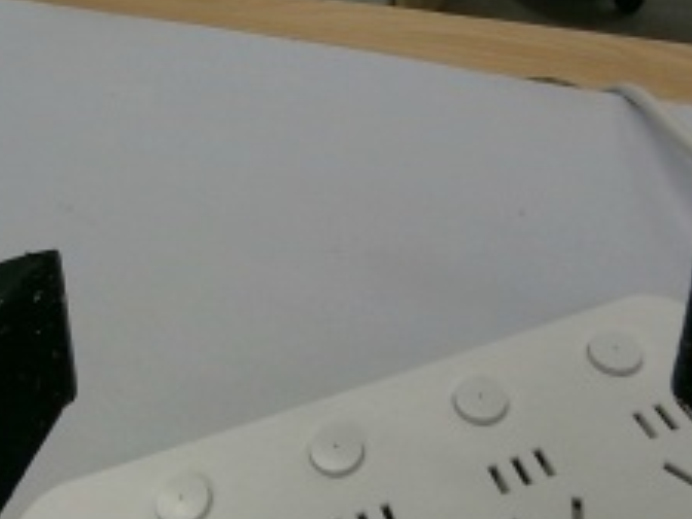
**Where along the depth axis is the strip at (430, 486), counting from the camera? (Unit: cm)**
Approximately 17.4 centimetres.

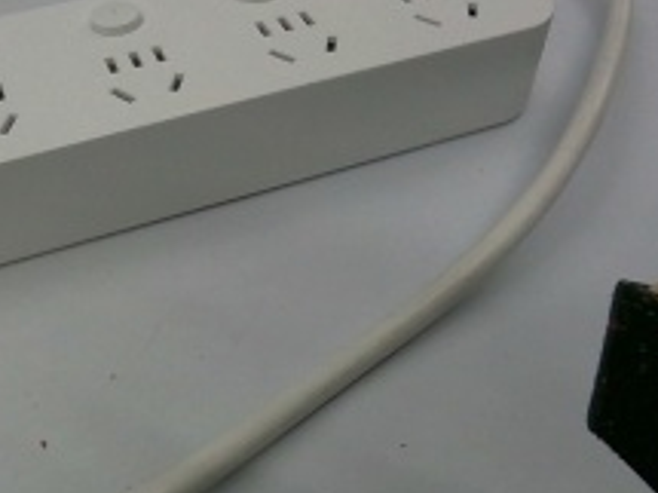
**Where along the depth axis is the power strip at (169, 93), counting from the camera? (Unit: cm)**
Approximately 16.2 centimetres.

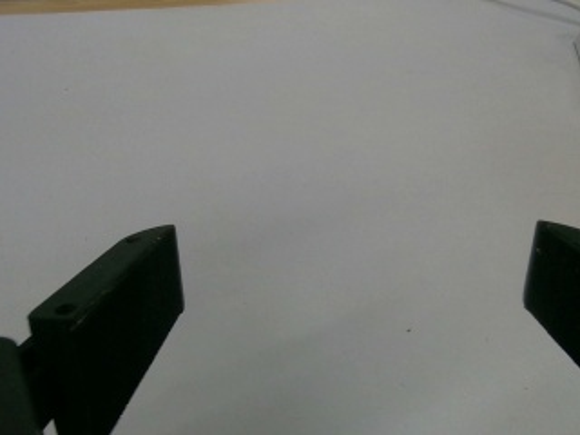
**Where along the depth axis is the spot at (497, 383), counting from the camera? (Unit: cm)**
Approximately 15.2 centimetres.

